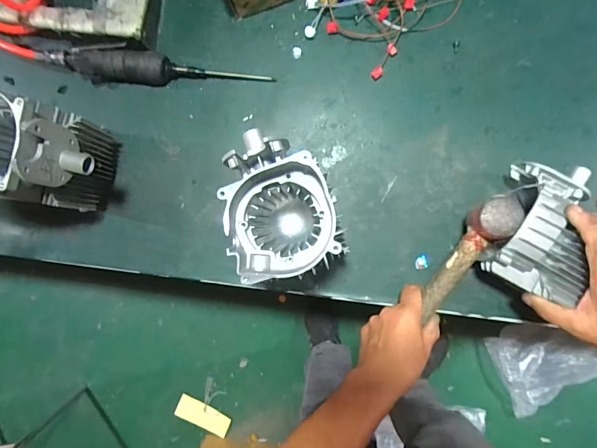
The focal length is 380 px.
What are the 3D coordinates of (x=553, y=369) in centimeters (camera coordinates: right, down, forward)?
(77.2, 44.0, 119.5)

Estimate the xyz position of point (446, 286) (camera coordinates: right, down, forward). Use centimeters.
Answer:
(19.1, 8.1, 50.4)

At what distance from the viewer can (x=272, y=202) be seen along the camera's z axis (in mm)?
544

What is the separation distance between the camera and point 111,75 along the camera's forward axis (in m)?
0.567

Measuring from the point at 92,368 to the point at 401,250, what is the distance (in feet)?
4.226

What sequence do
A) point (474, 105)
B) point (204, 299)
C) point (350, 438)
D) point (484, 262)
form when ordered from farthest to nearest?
point (204, 299), point (474, 105), point (484, 262), point (350, 438)

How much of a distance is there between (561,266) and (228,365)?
1.106 meters

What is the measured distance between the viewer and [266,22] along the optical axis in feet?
1.921

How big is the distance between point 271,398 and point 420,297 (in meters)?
0.985

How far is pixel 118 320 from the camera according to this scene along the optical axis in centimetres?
133.3

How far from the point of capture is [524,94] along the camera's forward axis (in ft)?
1.842

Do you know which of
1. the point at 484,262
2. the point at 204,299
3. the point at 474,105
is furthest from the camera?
the point at 204,299

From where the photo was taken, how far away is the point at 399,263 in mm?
575

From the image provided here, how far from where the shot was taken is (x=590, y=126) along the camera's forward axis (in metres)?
0.550

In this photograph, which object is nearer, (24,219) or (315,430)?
(315,430)

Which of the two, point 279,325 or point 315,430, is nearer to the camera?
point 315,430

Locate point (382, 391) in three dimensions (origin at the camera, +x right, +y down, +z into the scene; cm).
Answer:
(9.2, 18.3, 42.3)

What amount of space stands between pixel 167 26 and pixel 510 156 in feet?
1.828

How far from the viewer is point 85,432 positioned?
4.592 feet

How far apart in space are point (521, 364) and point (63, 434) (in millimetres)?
1611

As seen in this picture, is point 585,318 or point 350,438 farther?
point 585,318

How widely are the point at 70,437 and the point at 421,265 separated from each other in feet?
5.001

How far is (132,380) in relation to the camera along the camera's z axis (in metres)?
1.324
